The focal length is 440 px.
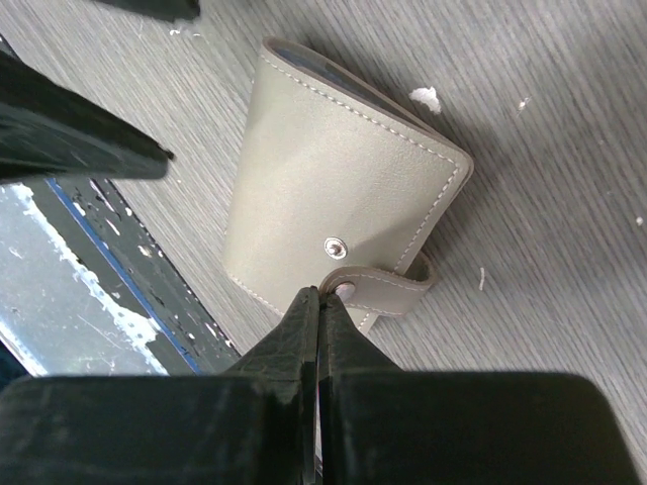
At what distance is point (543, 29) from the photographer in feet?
0.35

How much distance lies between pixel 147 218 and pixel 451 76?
0.19 meters

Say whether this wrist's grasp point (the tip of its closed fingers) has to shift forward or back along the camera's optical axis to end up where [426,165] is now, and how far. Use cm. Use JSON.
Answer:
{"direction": "back", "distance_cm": 2.4}

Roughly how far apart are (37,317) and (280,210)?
17.58 inches

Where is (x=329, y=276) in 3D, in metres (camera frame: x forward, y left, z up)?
(0.143, -0.002, -0.011)

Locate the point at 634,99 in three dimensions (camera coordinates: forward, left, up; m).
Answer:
(0.104, -0.075, 0.035)

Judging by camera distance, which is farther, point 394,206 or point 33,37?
point 33,37

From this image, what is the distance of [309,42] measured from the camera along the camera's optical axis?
143mm

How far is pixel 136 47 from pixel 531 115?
161mm

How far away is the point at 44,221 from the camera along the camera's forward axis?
331mm

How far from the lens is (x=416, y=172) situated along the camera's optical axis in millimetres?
128

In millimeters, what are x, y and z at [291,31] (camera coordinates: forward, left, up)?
(144, 10, 69)

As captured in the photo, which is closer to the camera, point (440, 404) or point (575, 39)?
point (440, 404)

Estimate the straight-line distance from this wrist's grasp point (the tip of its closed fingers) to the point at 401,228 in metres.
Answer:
0.04

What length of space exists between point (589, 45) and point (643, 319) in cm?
8.2

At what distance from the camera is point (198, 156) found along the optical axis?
0.20 metres

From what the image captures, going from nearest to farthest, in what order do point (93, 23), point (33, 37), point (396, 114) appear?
1. point (396, 114)
2. point (93, 23)
3. point (33, 37)

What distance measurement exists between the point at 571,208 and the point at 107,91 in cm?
20.9

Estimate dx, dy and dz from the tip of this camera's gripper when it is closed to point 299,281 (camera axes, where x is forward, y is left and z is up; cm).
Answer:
(2.5, 0.8, 0.4)

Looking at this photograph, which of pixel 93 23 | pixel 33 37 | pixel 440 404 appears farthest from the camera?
pixel 33 37

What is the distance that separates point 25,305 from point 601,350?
0.54m

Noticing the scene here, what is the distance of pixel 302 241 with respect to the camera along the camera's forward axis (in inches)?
6.40

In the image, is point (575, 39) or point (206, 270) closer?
point (575, 39)

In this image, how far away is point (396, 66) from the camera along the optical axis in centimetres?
13.2

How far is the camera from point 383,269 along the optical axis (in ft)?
0.49

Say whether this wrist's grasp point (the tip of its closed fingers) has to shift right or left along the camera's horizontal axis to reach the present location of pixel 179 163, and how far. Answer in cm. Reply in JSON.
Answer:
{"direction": "left", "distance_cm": 6.8}

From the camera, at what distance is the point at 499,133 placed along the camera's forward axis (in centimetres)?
12.5
